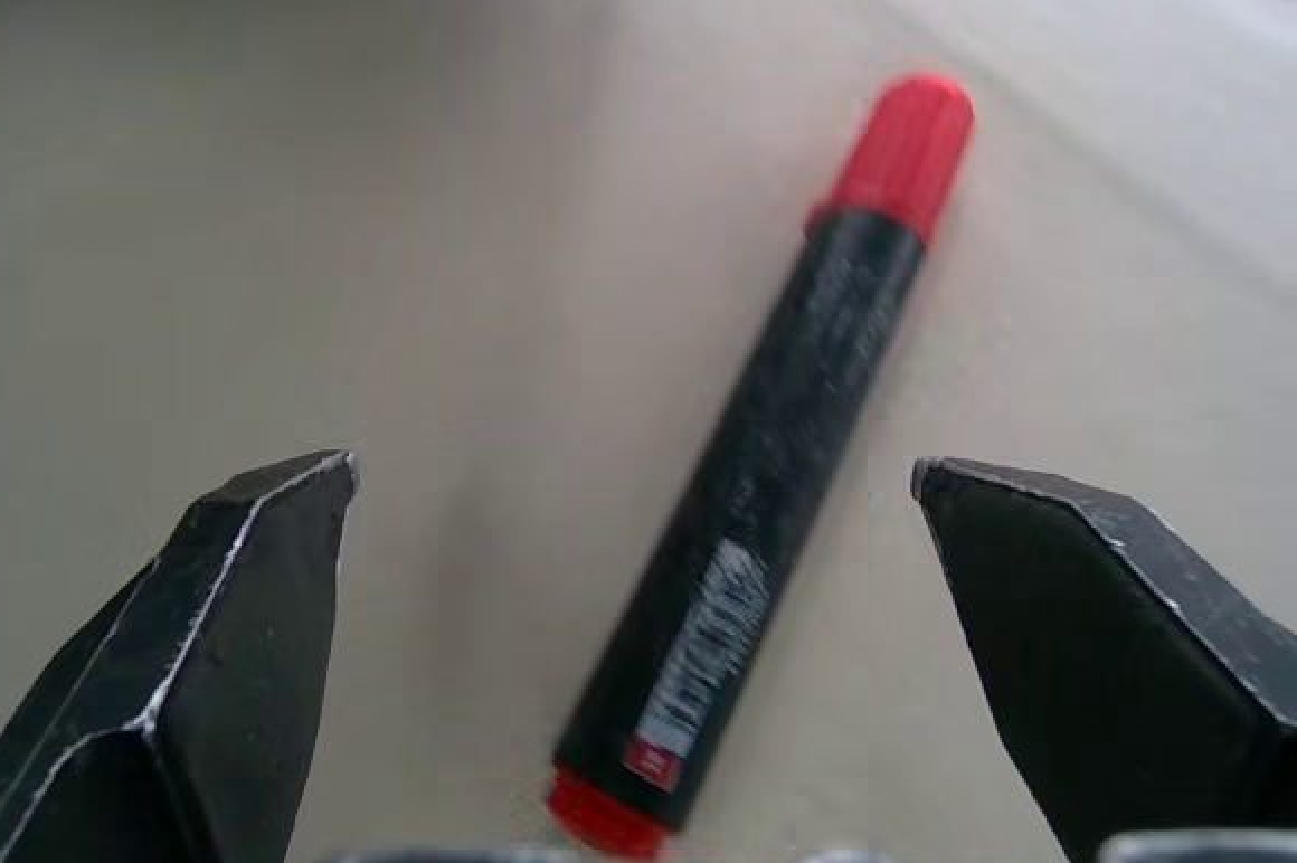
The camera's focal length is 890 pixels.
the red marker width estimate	1.9 cm
